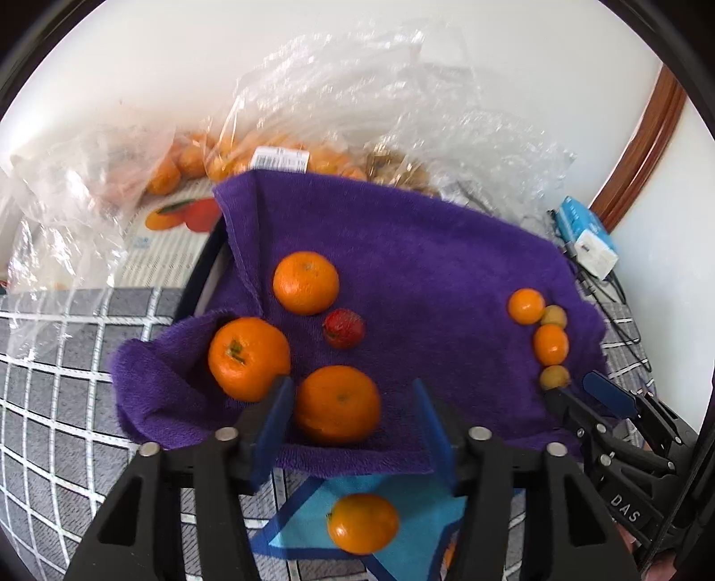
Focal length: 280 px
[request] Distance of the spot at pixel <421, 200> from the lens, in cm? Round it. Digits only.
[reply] 22
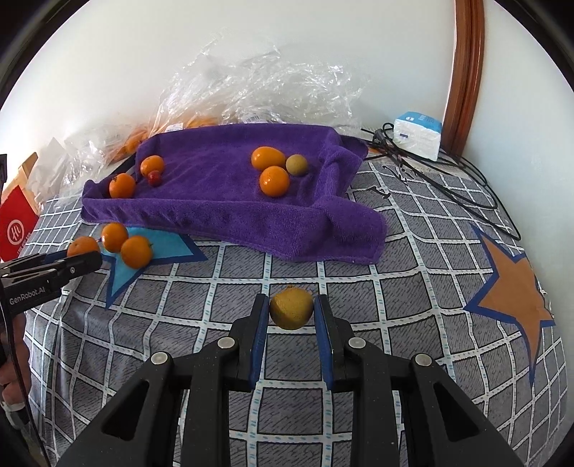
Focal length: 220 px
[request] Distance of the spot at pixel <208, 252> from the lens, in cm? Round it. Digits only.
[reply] 19
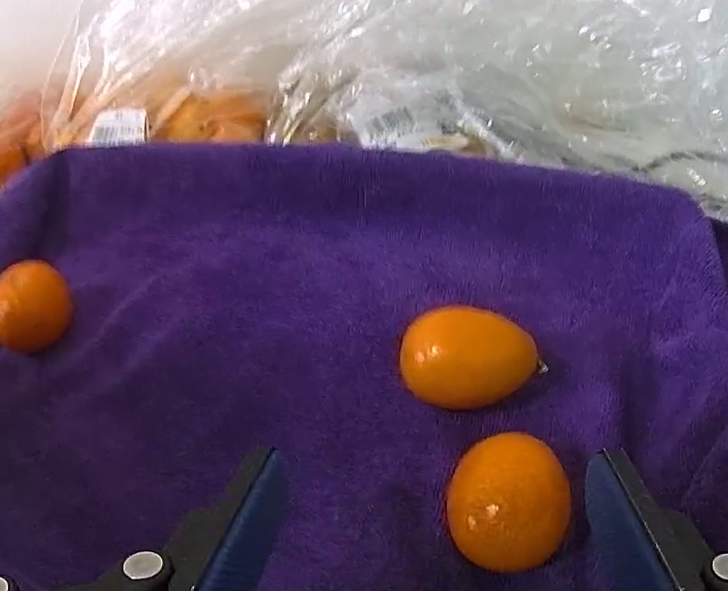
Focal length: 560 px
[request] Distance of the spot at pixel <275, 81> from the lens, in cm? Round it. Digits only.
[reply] 32
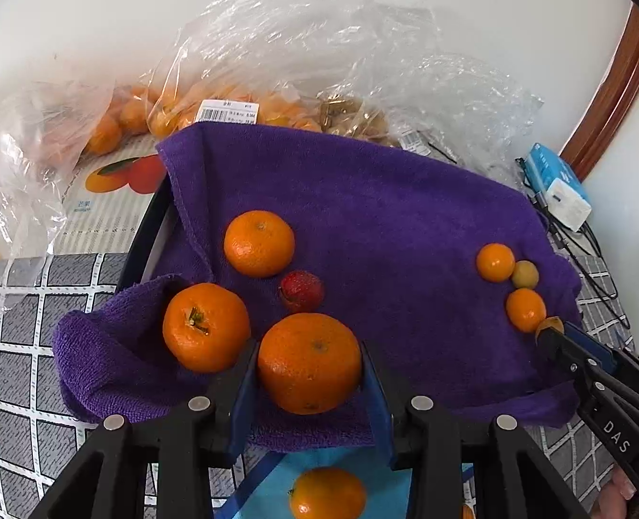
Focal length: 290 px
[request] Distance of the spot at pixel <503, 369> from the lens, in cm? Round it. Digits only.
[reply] 17
